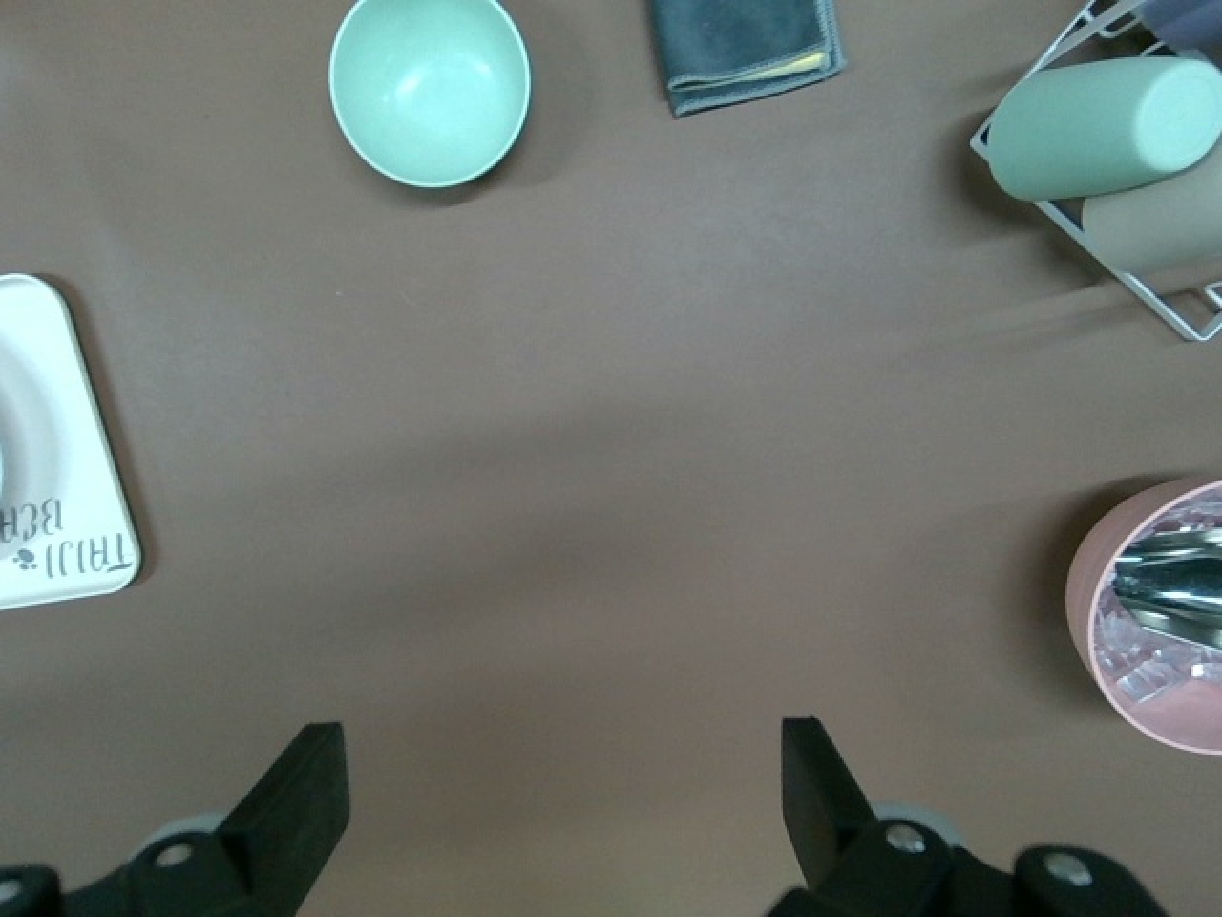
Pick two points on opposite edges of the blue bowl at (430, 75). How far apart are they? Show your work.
Physical size ≈ 13.5 cm
Edge pixels: (331, 93), (529, 93)
Size in pixels = 529 − 331 = 198 px
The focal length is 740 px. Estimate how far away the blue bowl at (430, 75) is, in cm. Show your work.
Depth = focal length × physical size ÷ size in pixels = 740 × 13.5 ÷ 198 = 50.5 cm
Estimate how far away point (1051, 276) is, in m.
0.538
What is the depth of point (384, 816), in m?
0.654
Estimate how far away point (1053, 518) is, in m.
0.571
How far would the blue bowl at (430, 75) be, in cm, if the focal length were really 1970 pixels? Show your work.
Depth = focal length × physical size ÷ size in pixels = 1970 × 13.5 ÷ 198 = 134.3 cm
